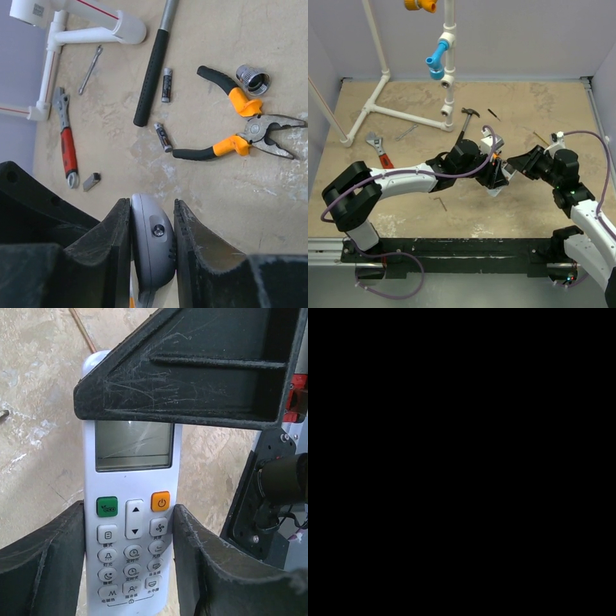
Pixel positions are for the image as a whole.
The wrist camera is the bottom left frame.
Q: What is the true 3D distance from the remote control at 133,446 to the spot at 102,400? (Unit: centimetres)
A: 2.9 centimetres.
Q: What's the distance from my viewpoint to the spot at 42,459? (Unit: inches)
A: 9.3 inches.
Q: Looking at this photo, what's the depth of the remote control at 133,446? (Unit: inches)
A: 5.0 inches.
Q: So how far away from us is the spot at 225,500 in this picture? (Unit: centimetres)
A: 34.5 centimetres.
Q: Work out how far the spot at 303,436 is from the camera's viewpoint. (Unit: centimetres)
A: 47.7 centimetres.
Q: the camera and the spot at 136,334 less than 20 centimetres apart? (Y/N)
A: Y.
